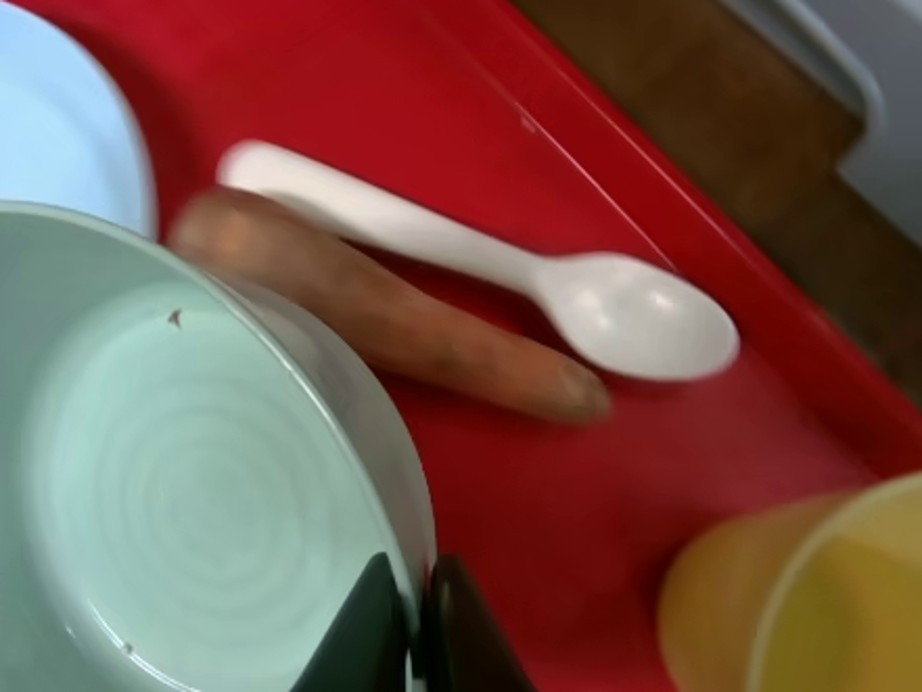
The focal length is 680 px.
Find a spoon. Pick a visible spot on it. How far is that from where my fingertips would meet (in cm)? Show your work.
Where the fingertips would meet: pixel (416, 587), depth ≈ 9.5 cm
Spoon: pixel (647, 327), depth ≈ 19.0 cm
Ahead = object depth − fingertip depth = 19.0 − 9.5 = 9.5 cm
Right of the fingertips ≈ 6.4 cm
Down from the fingertips ≈ -3.9 cm
Distance = √(ahead² + right² + down²) = √(9.5² + 6.4² + (-3.9)²) = 12.1 cm
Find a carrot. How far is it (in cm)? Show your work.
Pixel: (243, 237)
Opposite edges: (184, 208), (588, 424)
Apparent size = √((588 − 184)² + (424 − 208)²) = 458 px
Real size ≈ 12.4 cm
Depth = focal length × real size / apparent size = 680 × 12.4 / 458 = 18.4 cm
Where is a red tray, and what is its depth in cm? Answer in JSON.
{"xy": [369, 65], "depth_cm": 22.4}
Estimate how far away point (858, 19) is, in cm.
17.3
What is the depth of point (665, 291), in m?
0.19
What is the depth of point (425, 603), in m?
0.08
